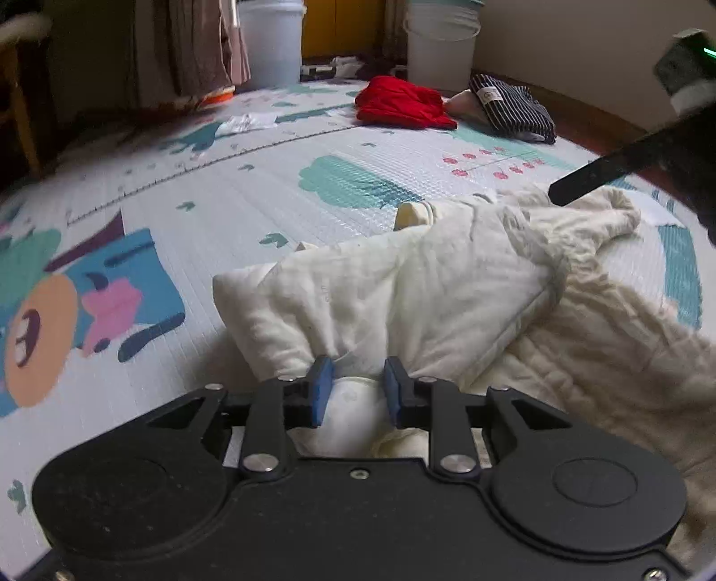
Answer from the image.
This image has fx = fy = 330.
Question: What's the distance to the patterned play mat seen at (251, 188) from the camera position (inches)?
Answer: approx. 14.4 in

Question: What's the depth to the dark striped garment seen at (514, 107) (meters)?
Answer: approx. 0.574 m

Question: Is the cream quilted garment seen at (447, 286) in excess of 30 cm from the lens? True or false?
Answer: false

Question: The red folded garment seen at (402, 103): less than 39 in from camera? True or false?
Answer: true

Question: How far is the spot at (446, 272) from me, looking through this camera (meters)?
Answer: approx. 0.188 m

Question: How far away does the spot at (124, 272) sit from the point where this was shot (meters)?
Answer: approx. 0.252 m

